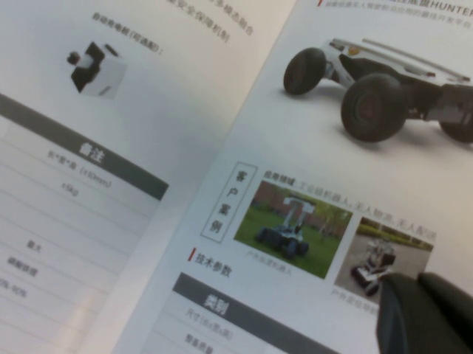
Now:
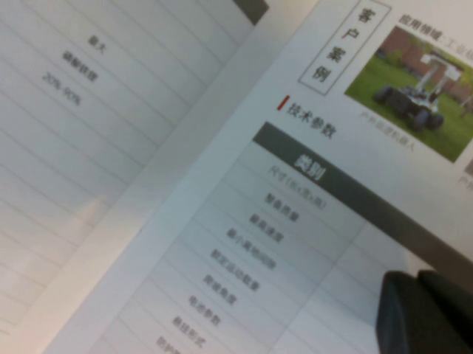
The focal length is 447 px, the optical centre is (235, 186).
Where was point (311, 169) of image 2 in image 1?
[217, 306]
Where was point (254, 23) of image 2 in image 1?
[159, 199]
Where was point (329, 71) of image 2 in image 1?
[221, 224]
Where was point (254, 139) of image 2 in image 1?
[173, 289]
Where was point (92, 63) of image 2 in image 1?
[30, 259]
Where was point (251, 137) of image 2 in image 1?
[171, 288]
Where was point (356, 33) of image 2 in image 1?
[236, 191]
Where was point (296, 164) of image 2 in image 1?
[206, 303]
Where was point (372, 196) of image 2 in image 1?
[268, 319]
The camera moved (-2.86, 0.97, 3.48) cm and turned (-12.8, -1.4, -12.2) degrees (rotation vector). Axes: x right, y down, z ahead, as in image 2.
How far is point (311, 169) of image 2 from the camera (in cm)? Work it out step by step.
Match in image 1: (217, 306)
Lens distortion: small
With the camera's turn undone = (217, 306) rotated by (12.8, 1.4, 12.2) degrees = (215, 199)
Shift in x = 215 − 311 = -96 px
Pixels from centre = 215 − 235 = -20 px
Depth = (focal length × move right − pixels from centre × move ahead) ÷ shift = (447 × (-2.86) − (-20) × 3.48) ÷ (-96) = (-1278.42 − (-69.6)) ÷ (-96) = -1208.82 ÷ (-96) = 12.6 cm
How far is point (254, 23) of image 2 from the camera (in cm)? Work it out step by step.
Match in image 1: (159, 199)
Lens distortion: small
With the camera's turn undone = (159, 199) rotated by (12.8, 1.4, 12.2) degrees = (178, 83)
Shift in x = 178 − 254 = -76 px
Pixels from centre = 178 − 235 = -57 px
Depth = (focal length × move right − pixels from centre × move ahead) ÷ shift = (447 × (-2.86) − (-57) × 3.48) ÷ (-76) = (-1278.42 − (-198.36)) ÷ (-76) = -1080.06 ÷ (-76) = 14.2 cm
